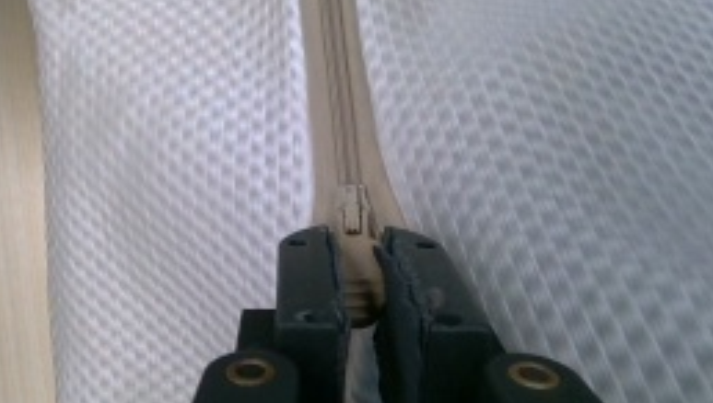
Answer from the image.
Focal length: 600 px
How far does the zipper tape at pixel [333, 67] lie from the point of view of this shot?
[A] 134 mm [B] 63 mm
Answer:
A
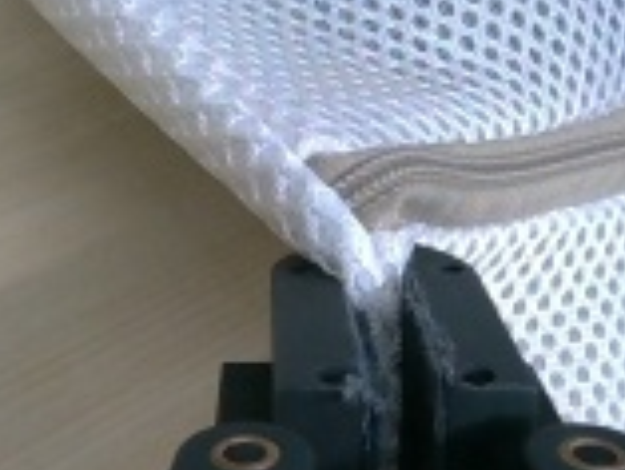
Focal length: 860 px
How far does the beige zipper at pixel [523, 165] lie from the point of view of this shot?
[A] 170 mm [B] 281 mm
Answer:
A
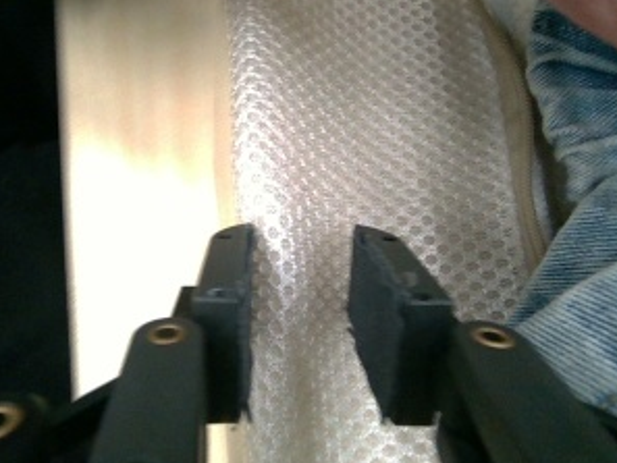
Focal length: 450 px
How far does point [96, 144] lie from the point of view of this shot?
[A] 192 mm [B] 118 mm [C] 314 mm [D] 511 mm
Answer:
B
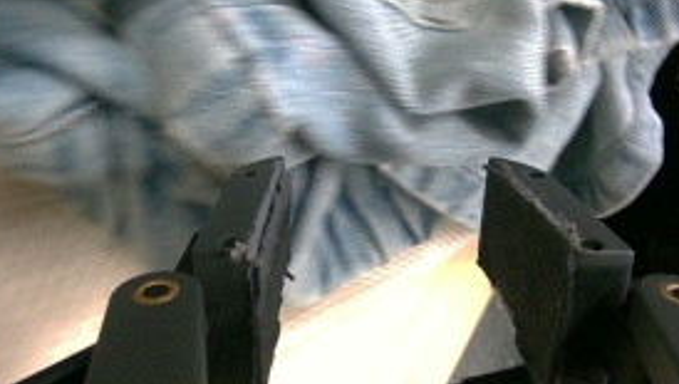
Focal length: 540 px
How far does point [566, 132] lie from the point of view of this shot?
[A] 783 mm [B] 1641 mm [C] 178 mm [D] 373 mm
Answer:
C
